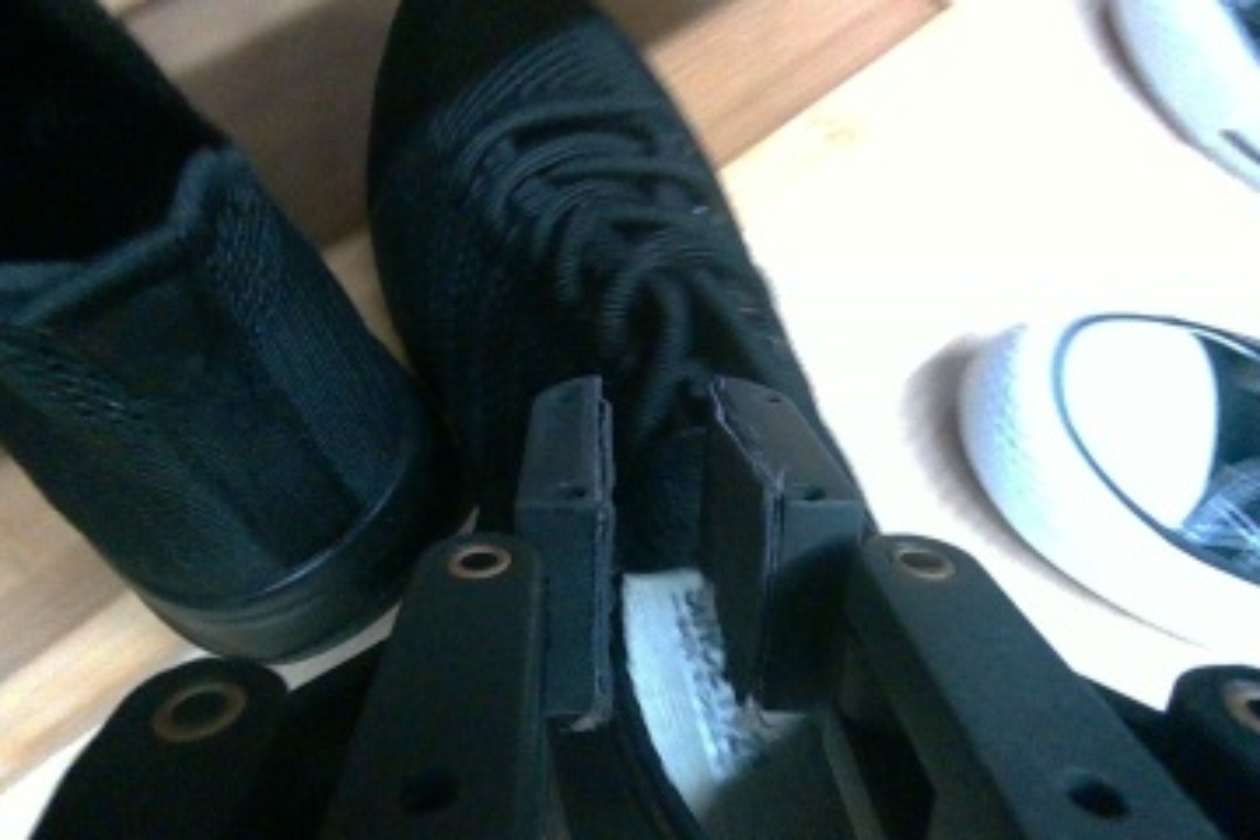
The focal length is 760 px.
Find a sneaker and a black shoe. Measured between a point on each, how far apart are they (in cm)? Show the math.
Sneaker: pixel (1139, 446), depth ≈ 19.8 cm
Black shoe: pixel (96, 271), depth ≈ 10.2 cm
Gap in the image plane ≈ 21.3 cm
Depth gap = 19.8 - 10.2 = 9.6 cm
Straight-line distance = √(gap in the image plane² + depth gap²) = √(21.3² + 9.6²) = 23.4 cm
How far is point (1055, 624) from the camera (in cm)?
21.9
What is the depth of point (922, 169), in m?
0.282
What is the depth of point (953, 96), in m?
0.298
